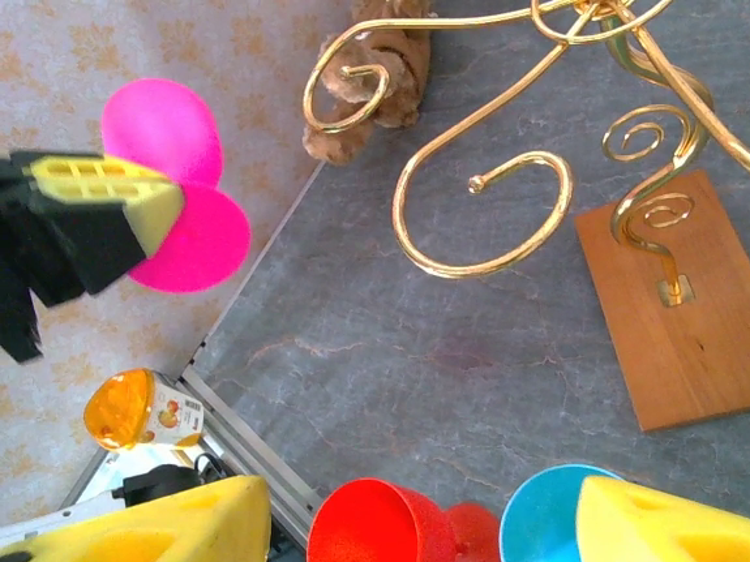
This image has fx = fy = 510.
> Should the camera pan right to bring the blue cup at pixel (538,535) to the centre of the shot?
yes
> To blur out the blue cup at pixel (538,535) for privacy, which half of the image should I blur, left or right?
right
